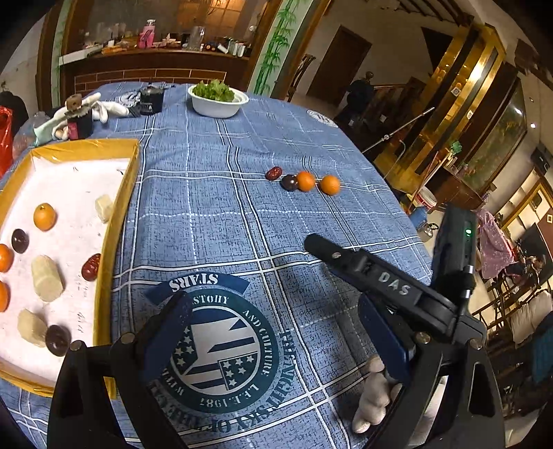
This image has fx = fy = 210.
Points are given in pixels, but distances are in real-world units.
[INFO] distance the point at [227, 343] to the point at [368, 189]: 42.3 centimeters
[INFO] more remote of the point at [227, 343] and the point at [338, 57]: the point at [338, 57]
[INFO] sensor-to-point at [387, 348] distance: 7.1 centimeters
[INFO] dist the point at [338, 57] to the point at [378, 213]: 496.2 centimeters
